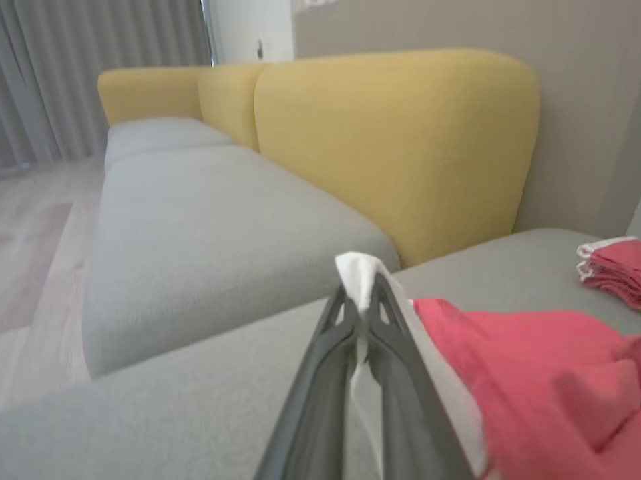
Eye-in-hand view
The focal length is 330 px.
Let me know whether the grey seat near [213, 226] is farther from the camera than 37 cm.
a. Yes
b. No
a
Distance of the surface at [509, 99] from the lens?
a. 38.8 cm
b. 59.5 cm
b
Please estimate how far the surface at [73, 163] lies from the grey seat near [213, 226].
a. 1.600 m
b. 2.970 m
b
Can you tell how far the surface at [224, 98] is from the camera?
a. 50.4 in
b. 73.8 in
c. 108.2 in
b
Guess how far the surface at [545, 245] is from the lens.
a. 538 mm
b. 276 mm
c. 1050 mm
a
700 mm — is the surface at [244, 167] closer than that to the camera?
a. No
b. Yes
a
